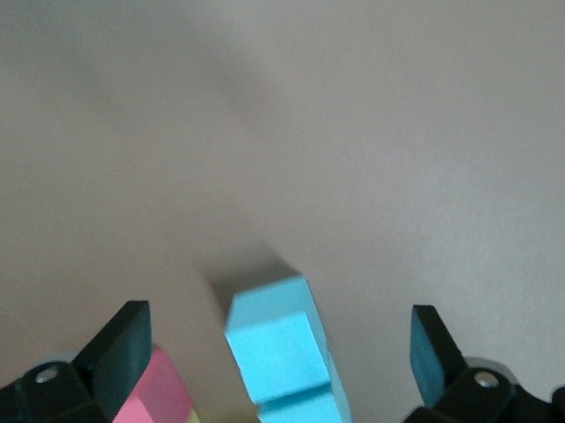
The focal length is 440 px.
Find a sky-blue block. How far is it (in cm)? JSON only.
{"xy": [274, 332], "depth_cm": 30.9}
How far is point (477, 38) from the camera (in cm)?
33.6
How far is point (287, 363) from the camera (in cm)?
31.3
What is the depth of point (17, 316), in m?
0.366
